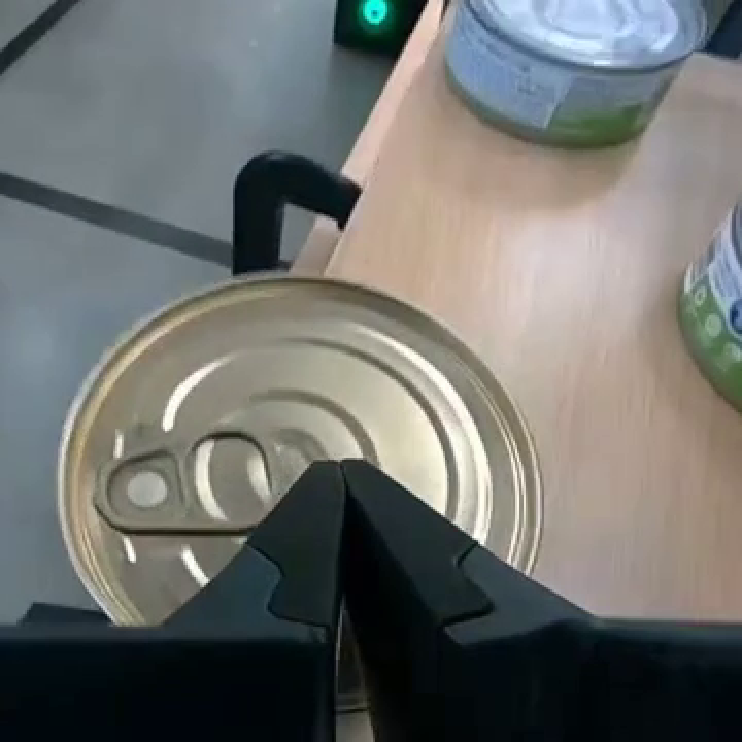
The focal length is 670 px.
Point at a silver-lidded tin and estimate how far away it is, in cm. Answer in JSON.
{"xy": [561, 64], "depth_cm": 21.0}
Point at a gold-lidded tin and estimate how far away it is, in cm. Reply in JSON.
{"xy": [287, 372], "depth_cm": 15.0}
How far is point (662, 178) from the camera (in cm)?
22.4
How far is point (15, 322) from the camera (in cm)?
130.6
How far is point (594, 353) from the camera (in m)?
0.182
